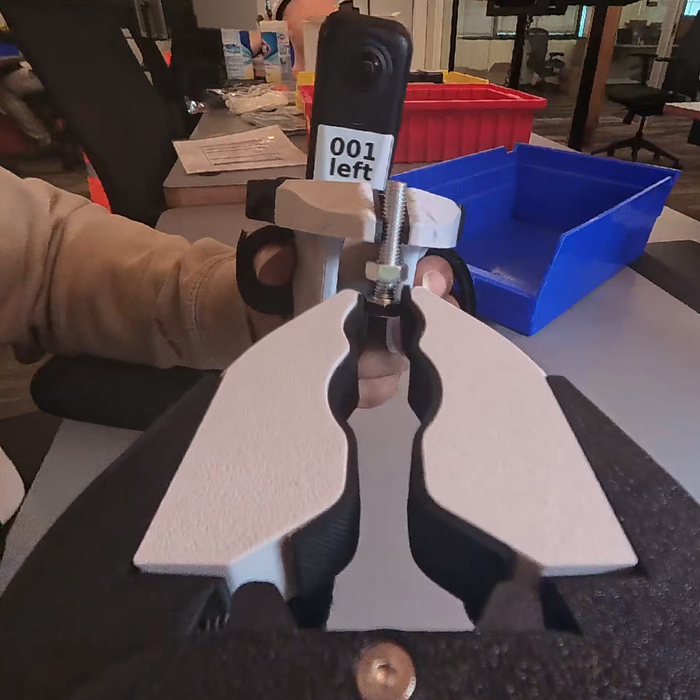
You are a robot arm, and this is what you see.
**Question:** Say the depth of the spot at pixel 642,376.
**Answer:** The camera is 38.6 cm from the spot at pixel 642,376.

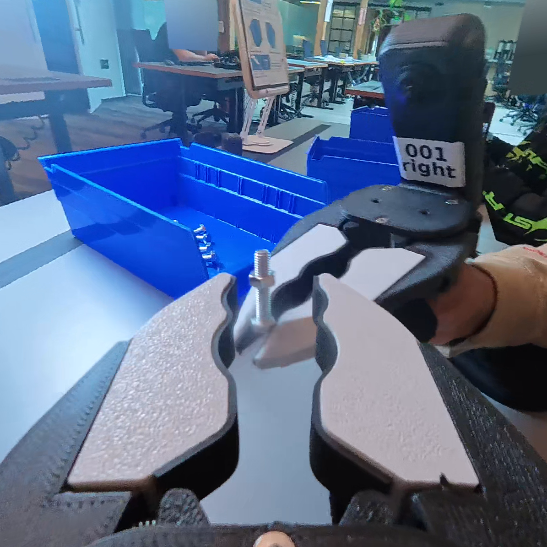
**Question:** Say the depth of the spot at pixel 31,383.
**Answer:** The camera is 29.0 cm from the spot at pixel 31,383.

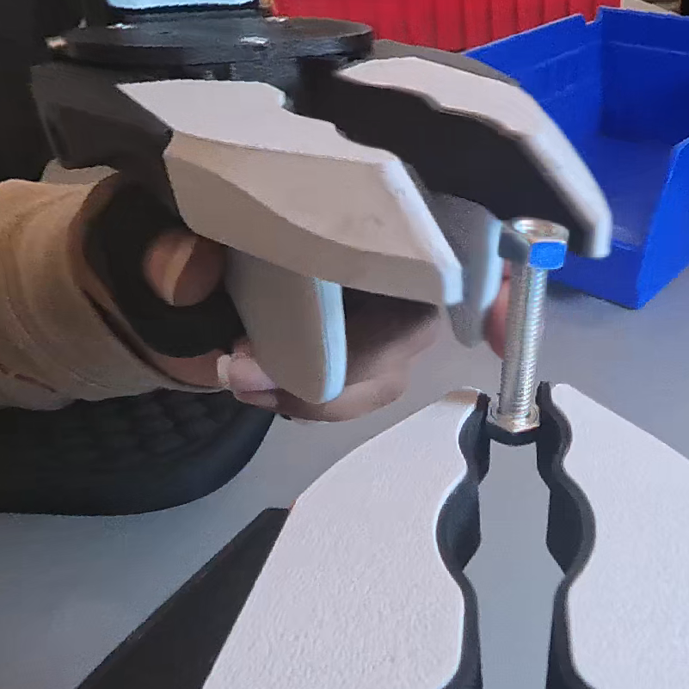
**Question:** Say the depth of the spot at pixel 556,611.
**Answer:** The camera is 7.3 cm from the spot at pixel 556,611.

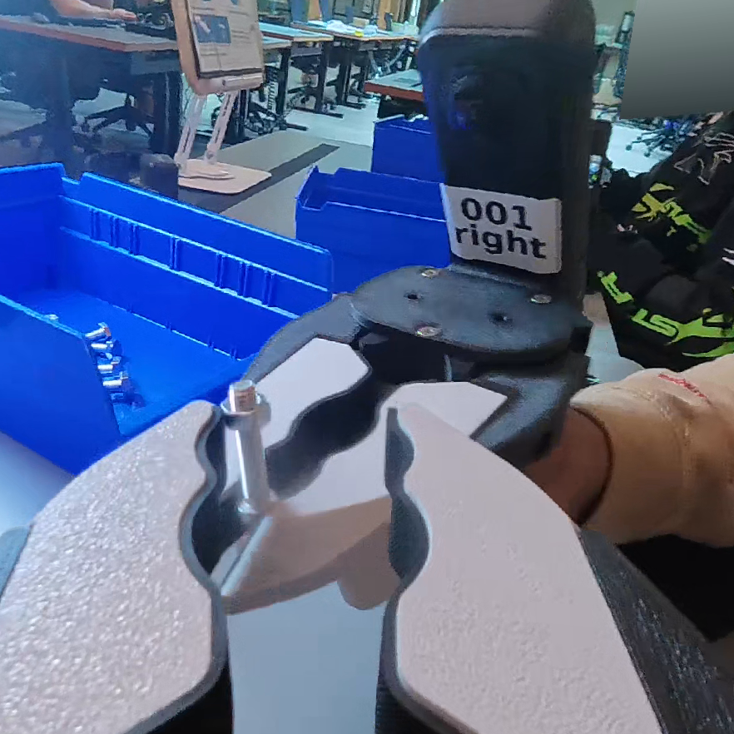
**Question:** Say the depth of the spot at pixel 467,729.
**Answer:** The camera is 6.4 cm from the spot at pixel 467,729.

